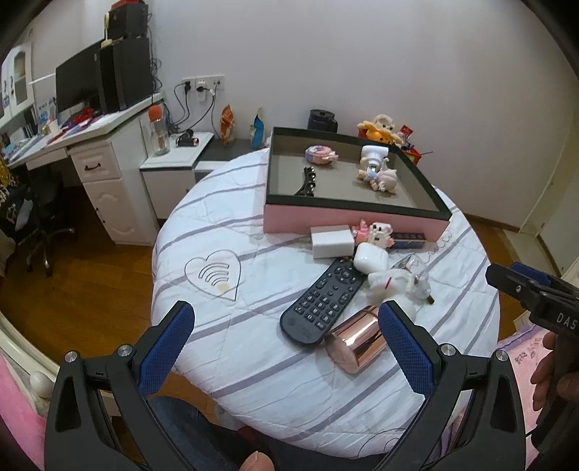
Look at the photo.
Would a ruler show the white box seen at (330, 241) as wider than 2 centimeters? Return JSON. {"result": true}
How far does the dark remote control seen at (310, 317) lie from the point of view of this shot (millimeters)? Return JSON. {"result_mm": 199}
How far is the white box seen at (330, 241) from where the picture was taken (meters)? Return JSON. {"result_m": 0.254}
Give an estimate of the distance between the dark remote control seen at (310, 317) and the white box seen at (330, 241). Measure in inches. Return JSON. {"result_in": 3.7}
